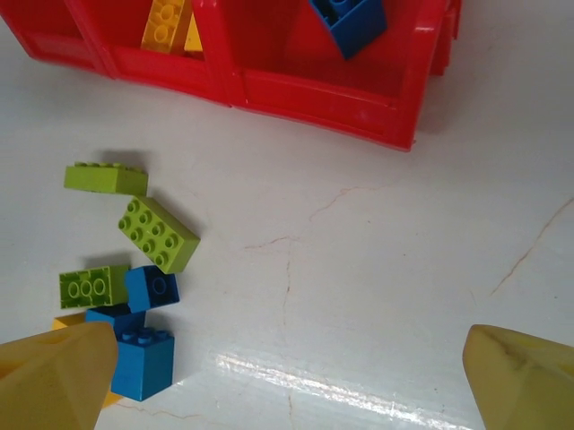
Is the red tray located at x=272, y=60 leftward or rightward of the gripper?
The side of the gripper that the red tray located at x=272, y=60 is on is the left.
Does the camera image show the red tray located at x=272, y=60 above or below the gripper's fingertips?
The red tray located at x=272, y=60 appears above the gripper's fingertips in the camera image.
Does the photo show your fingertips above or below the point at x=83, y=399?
The fingertips appear above the point at x=83, y=399 in the photo.
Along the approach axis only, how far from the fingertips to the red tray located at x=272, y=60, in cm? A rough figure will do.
Along where the gripper points, the separation between its tips and the red tray located at x=272, y=60 is 19 cm.
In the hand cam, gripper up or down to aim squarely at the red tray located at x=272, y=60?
In the camera picture, the jaws need to travel toward the red tray located at x=272, y=60 by going up.
